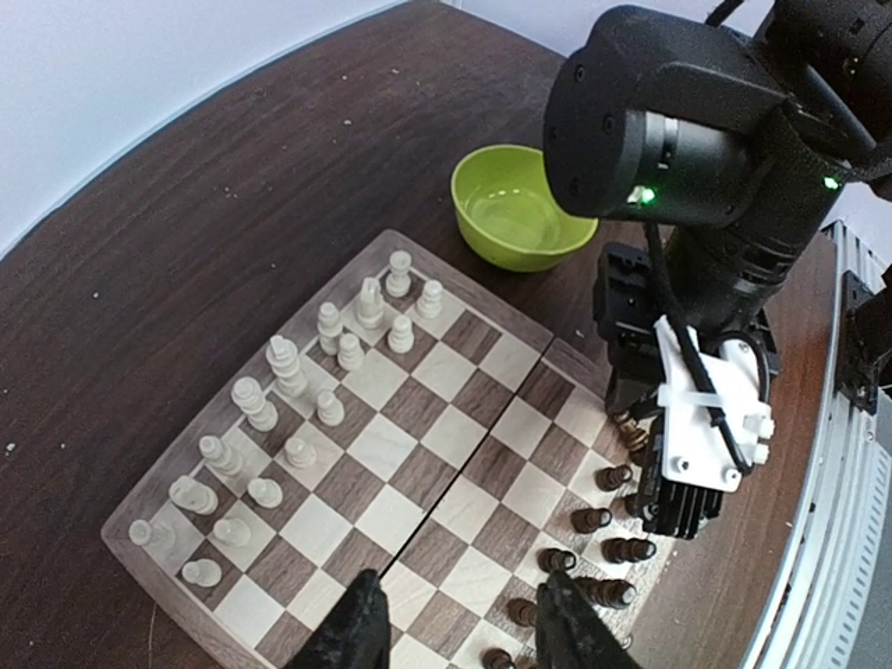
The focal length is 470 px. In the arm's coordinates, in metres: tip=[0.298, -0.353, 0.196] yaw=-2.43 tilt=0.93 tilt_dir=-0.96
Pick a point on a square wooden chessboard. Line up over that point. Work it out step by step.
Square wooden chessboard: pixel (475, 438)
Spot straight below the gripper: (421, 585)
Error right in the image ≈ 0.030 m
Error up in the image ≈ 0.087 m
Image right, in the arm's axes = (cos(yaw), sin(yaw)) = (cos(-2.43), sin(-2.43)) = (-0.757, -0.653)
Image up, in the arm's axes = (-sin(yaw), cos(yaw)) = (0.653, -0.757)
Move = error right × image right + error up × image up = 0.030 × (-0.757, -0.653) + 0.087 × (0.653, -0.757) = (0.034, -0.085) m
Goal = tip + move = (0.298, -0.353) + (0.034, -0.085) = (0.332, -0.438) m
Length of the move = √(0.034² + (-0.085)²) = 0.092 m
Already lined up (within 0.02 m)? 0.092 ≥ 0.02, so no
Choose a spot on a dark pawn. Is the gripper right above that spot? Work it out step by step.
Dark pawn: pixel (587, 521)
Spot straight below the gripper: (421, 585)
Error right in the image ≈ 0.092 m
Error up in the image ≈ 0.035 m
Image right, in the arm's axes = (cos(yaw), sin(yaw)) = (cos(-2.43), sin(-2.43)) = (-0.757, -0.653)
Image up, in the arm's axes = (-sin(yaw), cos(yaw)) = (0.653, -0.757)
Move = error right × image right + error up × image up = 0.092 × (-0.757, -0.653) + 0.035 × (0.653, -0.757) = (-0.047, -0.087) m
Goal = tip + move = (0.298, -0.353) + (-0.047, -0.087) = (0.251, -0.440) m
Length of the move = √((-0.047)² + (-0.087)²) = 0.099 m
Lined up (within 0.02 m)? 0.099 ≥ 0.02, so no
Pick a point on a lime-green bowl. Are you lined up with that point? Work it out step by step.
Lime-green bowl: pixel (512, 222)
Spot straight below the gripper: (421, 585)
Error right in the image ≈ 0.062 m
Error up in the image ≈ 0.269 m
Image right, in the arm's axes = (cos(yaw), sin(yaw)) = (cos(-2.43), sin(-2.43)) = (-0.757, -0.653)
Image up, in the arm's axes = (-sin(yaw), cos(yaw)) = (0.653, -0.757)
Move = error right × image right + error up × image up = 0.062 × (-0.757, -0.653) + 0.269 × (0.653, -0.757) = (0.129, -0.244) m
Goal = tip + move = (0.298, -0.353) + (0.129, -0.244) = (0.427, -0.597) m
Length of the move = √(0.129² + (-0.244)²) = 0.276 m
Lined up (within 0.02 m)? 0.276 ≥ 0.02, so no
